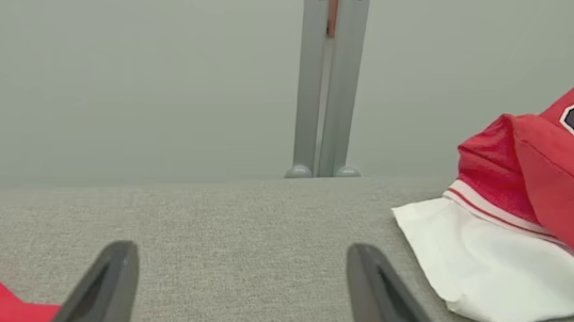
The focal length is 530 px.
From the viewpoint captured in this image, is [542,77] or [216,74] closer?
[216,74]

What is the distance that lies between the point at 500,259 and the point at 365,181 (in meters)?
0.145

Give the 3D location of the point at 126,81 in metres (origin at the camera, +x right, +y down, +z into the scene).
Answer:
(-0.210, -0.104, 0.684)

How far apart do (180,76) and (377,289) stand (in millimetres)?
638

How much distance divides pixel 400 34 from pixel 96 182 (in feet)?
1.510

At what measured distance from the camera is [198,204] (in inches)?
15.50

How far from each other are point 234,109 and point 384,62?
0.686ft

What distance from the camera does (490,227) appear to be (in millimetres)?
357

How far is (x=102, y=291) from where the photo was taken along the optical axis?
86 mm

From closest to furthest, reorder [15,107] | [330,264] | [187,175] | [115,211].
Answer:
1. [330,264]
2. [115,211]
3. [15,107]
4. [187,175]

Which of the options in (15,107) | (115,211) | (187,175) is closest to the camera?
(115,211)

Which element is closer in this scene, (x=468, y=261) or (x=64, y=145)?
(x=468, y=261)

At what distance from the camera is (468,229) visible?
35.5 centimetres

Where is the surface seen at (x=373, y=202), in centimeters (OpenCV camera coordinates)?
(6.7, 3.2, 41.1)

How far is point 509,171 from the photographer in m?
0.379

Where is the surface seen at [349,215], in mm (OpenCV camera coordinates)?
(45, 40, 382)

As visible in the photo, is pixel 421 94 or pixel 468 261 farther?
pixel 421 94

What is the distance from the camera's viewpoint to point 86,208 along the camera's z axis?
1.241 ft

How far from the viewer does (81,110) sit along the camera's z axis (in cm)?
68.7

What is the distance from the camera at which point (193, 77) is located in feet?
2.297

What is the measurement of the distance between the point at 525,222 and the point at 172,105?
18.97 inches

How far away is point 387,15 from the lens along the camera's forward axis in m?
0.712

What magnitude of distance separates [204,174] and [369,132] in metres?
0.244
